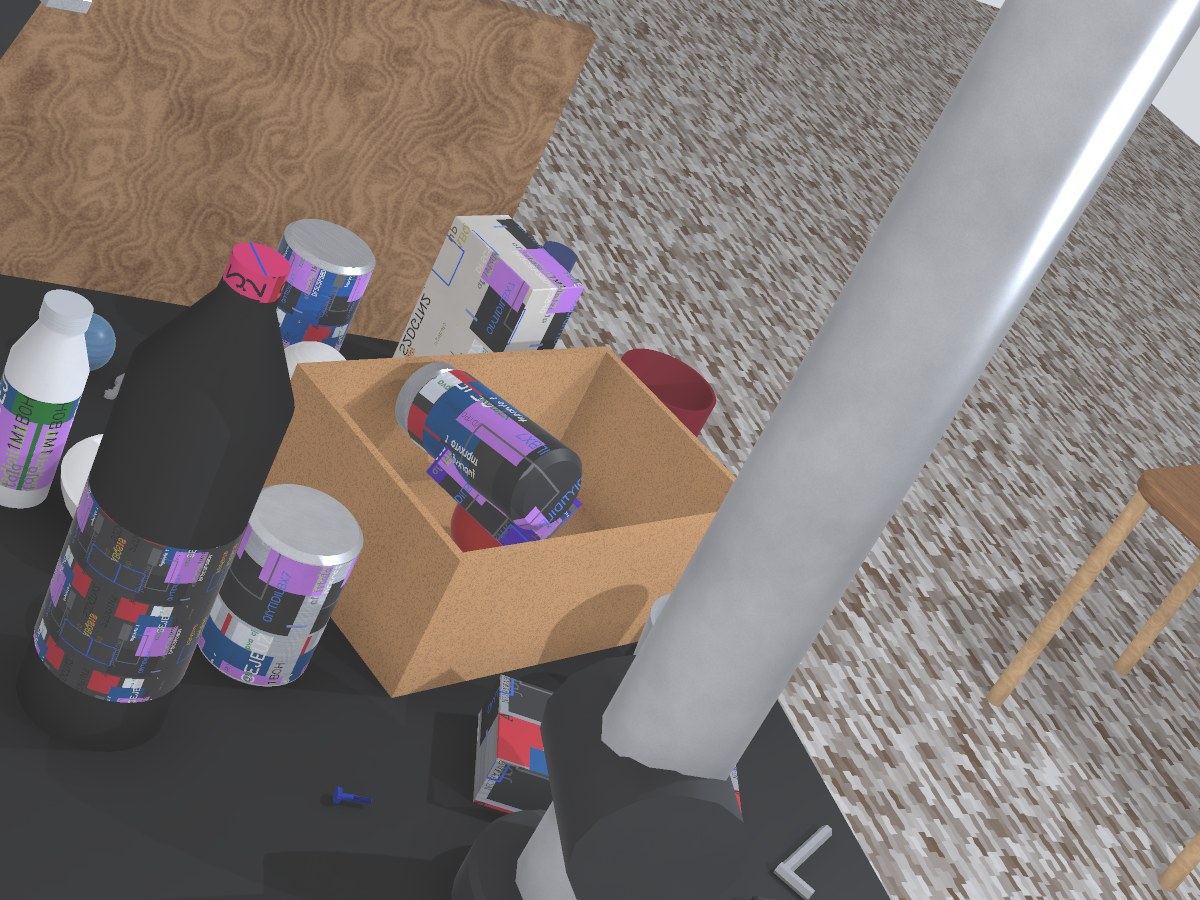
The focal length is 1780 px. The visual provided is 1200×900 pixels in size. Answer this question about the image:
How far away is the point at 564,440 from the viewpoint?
1441 mm

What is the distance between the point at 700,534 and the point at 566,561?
13.2 cm

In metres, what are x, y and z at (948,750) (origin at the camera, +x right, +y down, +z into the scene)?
(0.520, 0.449, 2.657)

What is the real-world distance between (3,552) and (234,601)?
15.5cm

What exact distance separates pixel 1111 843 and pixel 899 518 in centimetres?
74.6

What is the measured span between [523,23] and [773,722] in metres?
0.736

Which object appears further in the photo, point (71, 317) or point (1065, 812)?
point (1065, 812)

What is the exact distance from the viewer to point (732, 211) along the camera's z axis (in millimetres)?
4032

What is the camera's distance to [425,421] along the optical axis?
1.225 m

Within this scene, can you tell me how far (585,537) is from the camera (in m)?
1.175

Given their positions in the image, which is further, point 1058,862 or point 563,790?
point 1058,862

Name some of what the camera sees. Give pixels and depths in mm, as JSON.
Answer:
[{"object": "can", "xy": [281, 585], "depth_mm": 1060}]

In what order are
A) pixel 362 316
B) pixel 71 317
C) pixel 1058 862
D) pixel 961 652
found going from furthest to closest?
pixel 961 652 → pixel 1058 862 → pixel 362 316 → pixel 71 317

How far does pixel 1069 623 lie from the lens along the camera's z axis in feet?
10.308

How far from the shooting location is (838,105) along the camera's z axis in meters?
5.032

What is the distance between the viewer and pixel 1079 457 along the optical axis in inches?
147.80

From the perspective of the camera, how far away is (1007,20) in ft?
2.447

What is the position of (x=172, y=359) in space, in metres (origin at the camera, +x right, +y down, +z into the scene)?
(-0.215, -0.045, 0.894)
